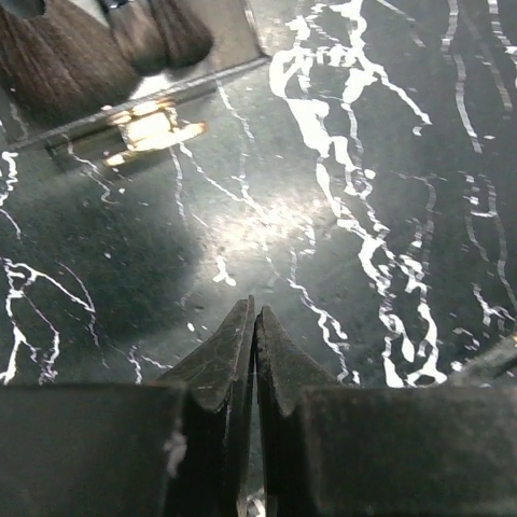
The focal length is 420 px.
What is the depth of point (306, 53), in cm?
19.5
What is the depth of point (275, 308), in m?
0.219
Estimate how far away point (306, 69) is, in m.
0.197
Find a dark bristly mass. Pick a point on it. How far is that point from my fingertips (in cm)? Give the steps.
Where the fingertips would meet: pixel (254, 315), depth ≈ 14.9 cm
Dark bristly mass: pixel (59, 64), depth ≈ 16.5 cm
Ahead = object depth - fingertip depth = 16.5 - 14.9 = 1.6 cm
Right of the fingertips ≈ -7.7 cm
Down from the fingertips ≈ -9.7 cm
Total distance = sqrt(ahead^2 + right^2 + down^2) = sqrt(1.6^2 + (-7.7)^2 + (-9.7)^2) = 12.5 cm
